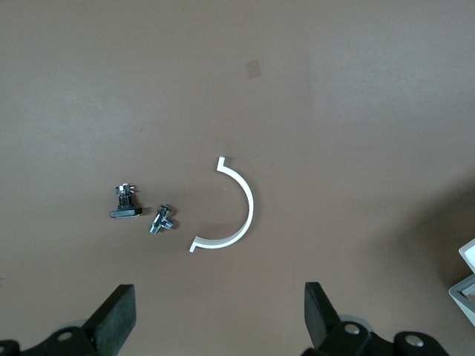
how far the small dark component at (126,209) from gripper fingers
Measure in cm. 43.6cm
